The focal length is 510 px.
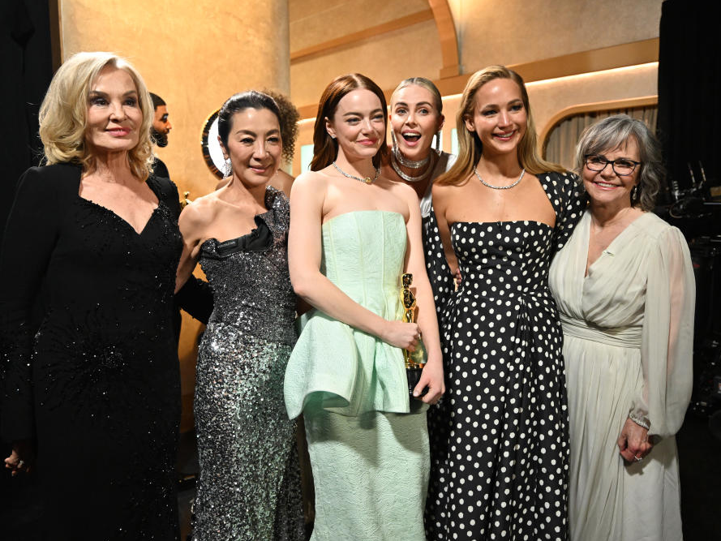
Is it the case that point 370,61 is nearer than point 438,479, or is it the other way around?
point 438,479

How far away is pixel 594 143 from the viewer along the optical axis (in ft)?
6.85

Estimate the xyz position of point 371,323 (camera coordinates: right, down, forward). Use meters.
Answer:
(0.03, 0.17, 1.64)

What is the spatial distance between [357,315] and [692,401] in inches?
178

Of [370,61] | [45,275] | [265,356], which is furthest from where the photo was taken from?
[370,61]

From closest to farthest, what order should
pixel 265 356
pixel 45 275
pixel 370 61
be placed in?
pixel 45 275, pixel 265 356, pixel 370 61

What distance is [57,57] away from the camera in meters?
3.20

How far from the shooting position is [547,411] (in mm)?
1987

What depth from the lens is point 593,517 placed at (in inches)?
81.1

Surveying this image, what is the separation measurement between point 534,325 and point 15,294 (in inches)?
68.7

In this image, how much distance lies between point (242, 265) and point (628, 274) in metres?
1.45

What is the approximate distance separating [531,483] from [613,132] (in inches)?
55.7

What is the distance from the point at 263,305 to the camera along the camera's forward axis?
1.85 meters

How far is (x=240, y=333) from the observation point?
5.97 feet

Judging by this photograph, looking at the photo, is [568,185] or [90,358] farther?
[568,185]

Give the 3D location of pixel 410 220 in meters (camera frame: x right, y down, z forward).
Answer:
(0.18, -0.18, 1.88)

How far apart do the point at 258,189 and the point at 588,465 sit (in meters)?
1.71

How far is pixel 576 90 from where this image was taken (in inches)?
296

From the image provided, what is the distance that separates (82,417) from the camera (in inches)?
60.1

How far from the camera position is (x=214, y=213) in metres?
1.90

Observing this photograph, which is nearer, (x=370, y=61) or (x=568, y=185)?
(x=568, y=185)

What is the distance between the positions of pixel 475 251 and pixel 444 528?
1.08 m

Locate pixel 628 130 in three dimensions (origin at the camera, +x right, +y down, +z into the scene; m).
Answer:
(1.05, -0.55, 2.03)
